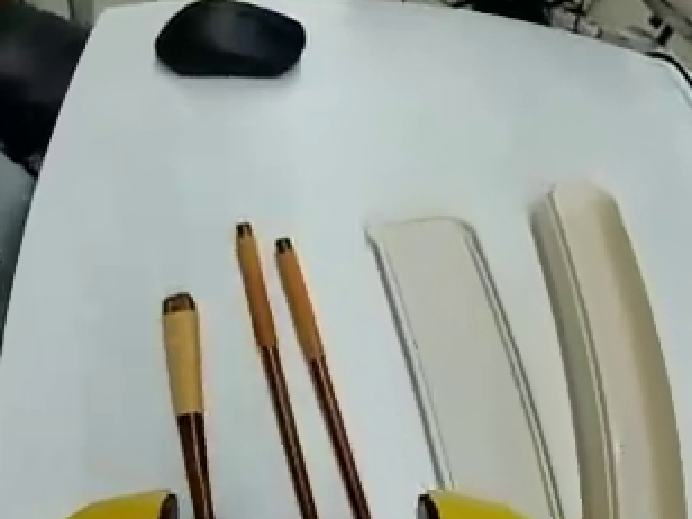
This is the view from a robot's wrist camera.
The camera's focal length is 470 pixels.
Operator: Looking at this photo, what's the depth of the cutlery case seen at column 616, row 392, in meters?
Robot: 0.195 m.
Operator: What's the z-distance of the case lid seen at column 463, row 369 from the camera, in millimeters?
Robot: It's roughly 207 mm from the lens.
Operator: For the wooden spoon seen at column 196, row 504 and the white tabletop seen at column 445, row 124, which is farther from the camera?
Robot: The white tabletop sits farther back.
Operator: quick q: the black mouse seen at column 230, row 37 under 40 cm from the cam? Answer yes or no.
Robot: yes
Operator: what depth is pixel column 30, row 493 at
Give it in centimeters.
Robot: About 14.8 cm.
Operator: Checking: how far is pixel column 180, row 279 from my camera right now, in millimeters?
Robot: 209 mm from the camera.
